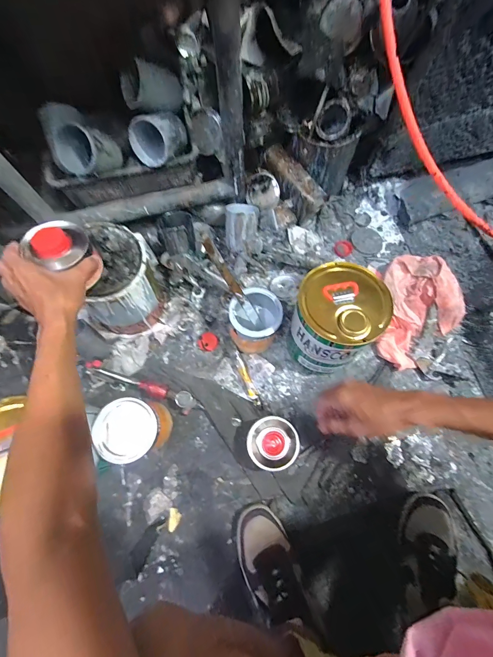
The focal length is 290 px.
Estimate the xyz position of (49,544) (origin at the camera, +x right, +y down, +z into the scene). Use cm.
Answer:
(-15.8, 17.3, 23.1)

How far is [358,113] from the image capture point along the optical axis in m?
0.624

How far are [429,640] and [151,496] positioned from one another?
0.523 m

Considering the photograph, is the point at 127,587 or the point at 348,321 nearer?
the point at 348,321

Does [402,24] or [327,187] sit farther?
[327,187]

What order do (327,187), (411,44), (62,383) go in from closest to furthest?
(62,383) → (411,44) → (327,187)

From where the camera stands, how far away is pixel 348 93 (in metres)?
0.616

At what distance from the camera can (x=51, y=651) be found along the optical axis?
18.3cm

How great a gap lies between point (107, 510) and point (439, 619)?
594 mm

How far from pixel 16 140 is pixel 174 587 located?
3.728ft

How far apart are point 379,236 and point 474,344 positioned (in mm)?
359

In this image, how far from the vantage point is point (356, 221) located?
81.1cm

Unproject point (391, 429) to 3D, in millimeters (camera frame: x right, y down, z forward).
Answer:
(196, 136, 389)

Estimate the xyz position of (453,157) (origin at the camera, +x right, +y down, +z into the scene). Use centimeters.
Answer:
(55.4, -46.0, 77.4)

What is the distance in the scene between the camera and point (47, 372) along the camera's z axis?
0.317 metres

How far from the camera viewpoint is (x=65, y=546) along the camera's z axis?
0.762 feet

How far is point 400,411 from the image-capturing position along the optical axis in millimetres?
378

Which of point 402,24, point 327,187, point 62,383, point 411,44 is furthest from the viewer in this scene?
point 327,187

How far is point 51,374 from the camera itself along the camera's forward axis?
1.048 feet

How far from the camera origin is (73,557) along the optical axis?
0.229 meters

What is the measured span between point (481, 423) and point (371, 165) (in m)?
0.721

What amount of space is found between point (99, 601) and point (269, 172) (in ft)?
2.613

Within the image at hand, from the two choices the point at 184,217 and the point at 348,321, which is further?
the point at 184,217
